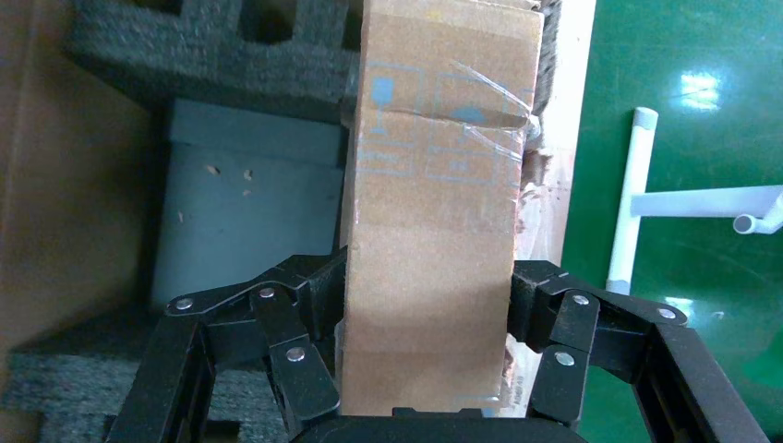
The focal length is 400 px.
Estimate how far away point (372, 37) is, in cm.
11.4
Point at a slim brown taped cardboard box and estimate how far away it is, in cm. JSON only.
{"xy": [450, 50], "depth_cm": 11.7}
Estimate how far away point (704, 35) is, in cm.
42.1
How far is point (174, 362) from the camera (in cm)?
8.5
